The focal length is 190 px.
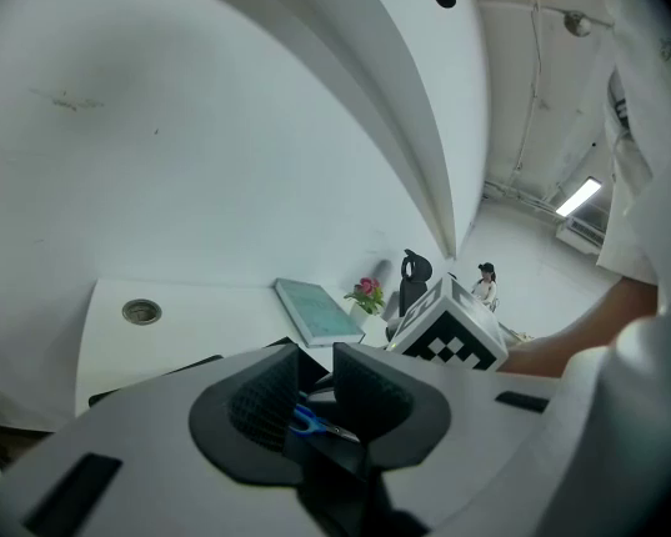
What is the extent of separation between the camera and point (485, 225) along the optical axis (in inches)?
132.28

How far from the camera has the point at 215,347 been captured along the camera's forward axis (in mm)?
263

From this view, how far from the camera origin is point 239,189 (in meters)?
0.340

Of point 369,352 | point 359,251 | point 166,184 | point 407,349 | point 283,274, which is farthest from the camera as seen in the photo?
point 359,251

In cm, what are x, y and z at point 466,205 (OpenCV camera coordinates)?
(136.7, -62.7, 170.2)

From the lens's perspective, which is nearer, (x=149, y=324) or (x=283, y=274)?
(x=149, y=324)

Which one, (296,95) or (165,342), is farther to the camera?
(296,95)

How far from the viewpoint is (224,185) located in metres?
0.313

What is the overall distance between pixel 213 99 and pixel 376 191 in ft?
1.997

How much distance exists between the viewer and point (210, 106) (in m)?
0.216

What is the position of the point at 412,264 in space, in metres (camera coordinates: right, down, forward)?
(0.382, -0.019, 0.905)

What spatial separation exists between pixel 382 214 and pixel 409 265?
37.7 cm

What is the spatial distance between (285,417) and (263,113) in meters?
0.453

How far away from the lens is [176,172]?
0.781ft

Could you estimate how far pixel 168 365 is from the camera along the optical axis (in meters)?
0.188

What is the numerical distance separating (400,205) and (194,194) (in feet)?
2.875

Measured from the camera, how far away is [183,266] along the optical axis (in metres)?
0.327

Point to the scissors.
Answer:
[314,421]
